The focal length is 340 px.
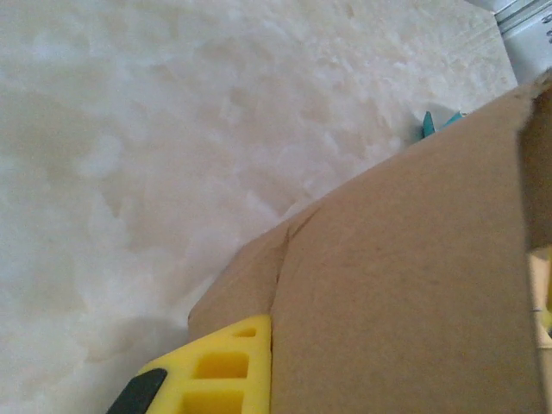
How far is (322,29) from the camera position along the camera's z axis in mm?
282

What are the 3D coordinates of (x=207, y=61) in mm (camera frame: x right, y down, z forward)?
(-39, -93, 211)

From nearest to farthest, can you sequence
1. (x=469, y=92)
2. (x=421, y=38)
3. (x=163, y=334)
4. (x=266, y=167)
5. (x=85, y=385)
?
(x=85, y=385) → (x=163, y=334) → (x=266, y=167) → (x=421, y=38) → (x=469, y=92)

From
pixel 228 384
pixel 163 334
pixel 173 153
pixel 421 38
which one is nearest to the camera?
pixel 228 384

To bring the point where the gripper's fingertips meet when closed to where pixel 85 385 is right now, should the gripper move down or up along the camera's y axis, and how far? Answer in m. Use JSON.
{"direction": "down", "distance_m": 0.039}

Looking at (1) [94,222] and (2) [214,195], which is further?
(2) [214,195]

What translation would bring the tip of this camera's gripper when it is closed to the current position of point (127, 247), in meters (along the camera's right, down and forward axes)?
(-0.069, -0.016, 0.068)

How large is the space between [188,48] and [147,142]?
7.0 centimetres

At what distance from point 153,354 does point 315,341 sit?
4.62 inches

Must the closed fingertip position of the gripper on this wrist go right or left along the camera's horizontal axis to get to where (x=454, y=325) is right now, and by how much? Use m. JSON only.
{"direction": "right", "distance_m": 0.024}

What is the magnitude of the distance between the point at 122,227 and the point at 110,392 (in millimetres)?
72

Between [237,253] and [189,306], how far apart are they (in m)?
0.039

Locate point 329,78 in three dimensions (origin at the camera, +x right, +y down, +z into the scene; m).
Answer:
(0.048, -0.105, 0.272)

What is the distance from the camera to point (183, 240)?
0.177m

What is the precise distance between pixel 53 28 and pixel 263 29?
0.136 meters

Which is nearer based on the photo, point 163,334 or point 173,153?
point 163,334

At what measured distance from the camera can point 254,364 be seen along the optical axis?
0.066m

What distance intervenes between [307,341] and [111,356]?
4.58 inches

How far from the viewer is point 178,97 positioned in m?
0.195

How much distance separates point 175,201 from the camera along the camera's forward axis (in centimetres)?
17.9

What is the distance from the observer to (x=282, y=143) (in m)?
0.229

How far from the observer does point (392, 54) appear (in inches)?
13.12

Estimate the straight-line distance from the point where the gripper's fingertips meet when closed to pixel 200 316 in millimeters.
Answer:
71

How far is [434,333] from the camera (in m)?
0.047

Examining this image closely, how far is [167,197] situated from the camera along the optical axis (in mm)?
178

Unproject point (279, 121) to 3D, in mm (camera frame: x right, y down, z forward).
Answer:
(6, -61, 232)
